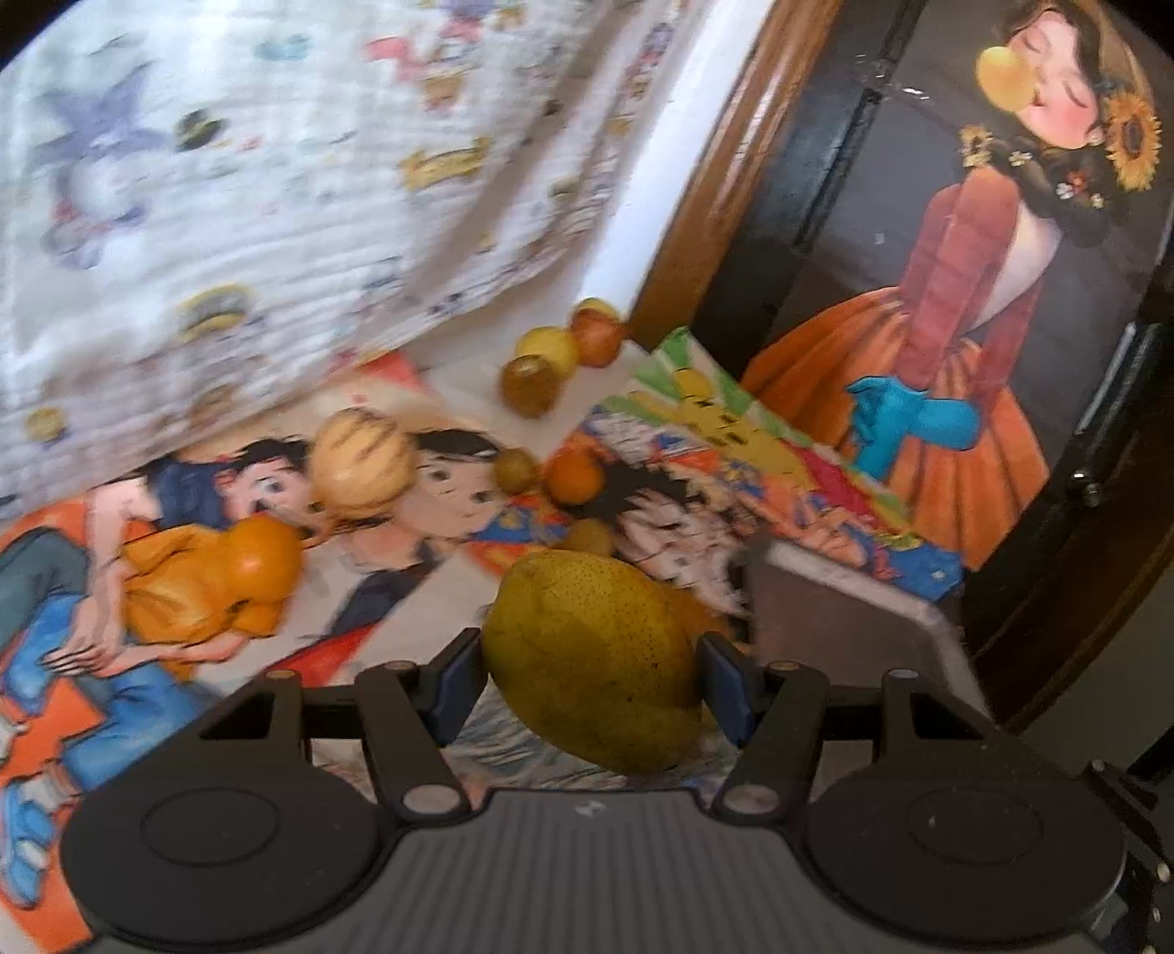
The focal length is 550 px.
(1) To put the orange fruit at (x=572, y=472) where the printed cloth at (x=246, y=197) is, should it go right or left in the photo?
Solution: Left.
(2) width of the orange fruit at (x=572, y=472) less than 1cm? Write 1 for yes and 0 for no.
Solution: 0
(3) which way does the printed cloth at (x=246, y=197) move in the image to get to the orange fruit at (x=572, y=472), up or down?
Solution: Down.
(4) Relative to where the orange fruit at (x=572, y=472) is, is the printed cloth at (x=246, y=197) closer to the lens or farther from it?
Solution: Closer.
